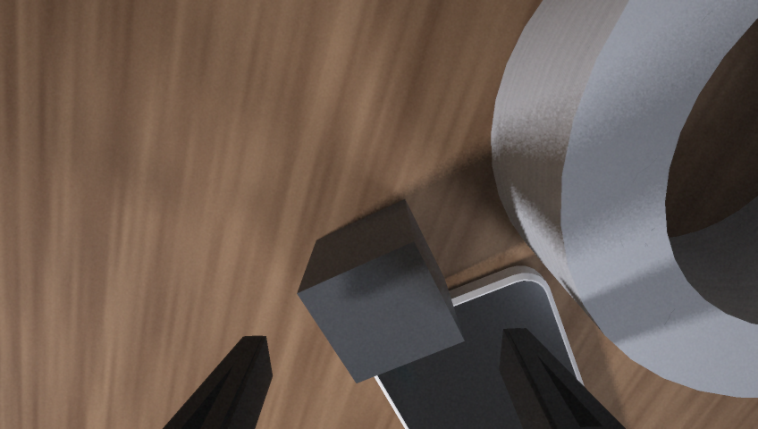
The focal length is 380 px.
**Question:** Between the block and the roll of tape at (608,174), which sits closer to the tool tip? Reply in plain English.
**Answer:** The block — that one's closer.

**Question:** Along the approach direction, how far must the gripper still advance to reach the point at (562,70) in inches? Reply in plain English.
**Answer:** That'd be 0.4 inches.

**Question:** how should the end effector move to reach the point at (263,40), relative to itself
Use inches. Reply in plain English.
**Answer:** Go 1.3 inches to the left, 2.7 inches up and 1.9 inches forward.

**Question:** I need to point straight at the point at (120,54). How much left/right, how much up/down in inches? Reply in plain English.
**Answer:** It needs 2.9 inches to the left and 2.5 inches up.

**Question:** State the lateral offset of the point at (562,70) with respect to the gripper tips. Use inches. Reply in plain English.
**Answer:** I'd say 1.4 inches to the right.

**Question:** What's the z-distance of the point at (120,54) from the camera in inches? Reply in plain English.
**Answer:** Looks like 4.3 inches.

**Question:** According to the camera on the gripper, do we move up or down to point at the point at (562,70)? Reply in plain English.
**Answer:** Direction: up.

